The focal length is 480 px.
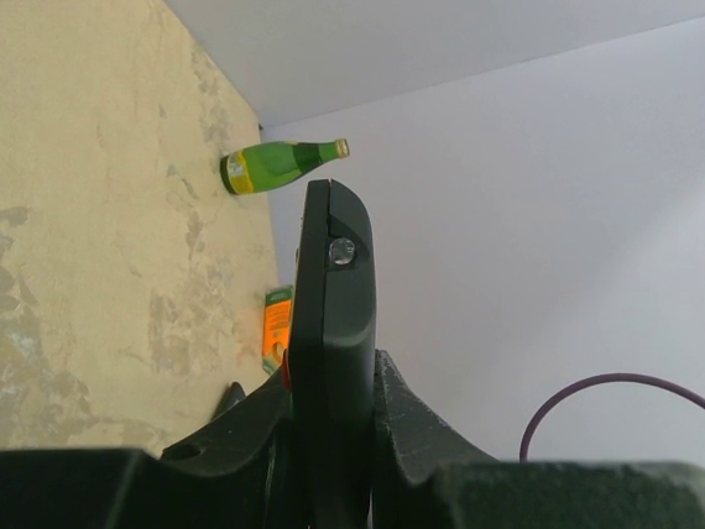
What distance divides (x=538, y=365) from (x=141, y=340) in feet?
2.010

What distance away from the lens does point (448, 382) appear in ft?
2.658

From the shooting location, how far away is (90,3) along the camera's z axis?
48.3 cm

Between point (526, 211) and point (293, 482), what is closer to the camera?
point (293, 482)

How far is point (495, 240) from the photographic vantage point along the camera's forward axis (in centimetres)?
84.4

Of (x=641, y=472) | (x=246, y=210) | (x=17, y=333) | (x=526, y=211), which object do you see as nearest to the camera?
(x=641, y=472)

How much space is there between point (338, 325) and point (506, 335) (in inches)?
30.88

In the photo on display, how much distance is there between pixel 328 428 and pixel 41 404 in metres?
0.331

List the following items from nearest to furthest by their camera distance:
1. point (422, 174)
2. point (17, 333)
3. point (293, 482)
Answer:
point (293, 482) → point (17, 333) → point (422, 174)

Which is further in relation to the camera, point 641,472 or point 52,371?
point 52,371

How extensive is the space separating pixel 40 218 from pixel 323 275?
0.363 metres

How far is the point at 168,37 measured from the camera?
63.6 centimetres

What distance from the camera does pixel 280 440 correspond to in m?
0.080

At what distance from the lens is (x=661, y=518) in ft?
0.097

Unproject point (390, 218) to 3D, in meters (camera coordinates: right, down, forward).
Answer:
(0.071, -0.085, 0.894)

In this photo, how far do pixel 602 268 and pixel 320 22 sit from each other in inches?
23.71

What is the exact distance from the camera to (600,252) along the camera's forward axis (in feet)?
2.629

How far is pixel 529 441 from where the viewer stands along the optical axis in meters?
0.762

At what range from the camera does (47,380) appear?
1.116ft

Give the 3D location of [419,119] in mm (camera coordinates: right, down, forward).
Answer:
(130, -278, 926)

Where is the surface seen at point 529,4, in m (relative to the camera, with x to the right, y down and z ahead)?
(0.282, -0.413, 0.757)

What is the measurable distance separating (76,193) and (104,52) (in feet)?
0.567

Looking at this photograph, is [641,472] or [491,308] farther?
[491,308]
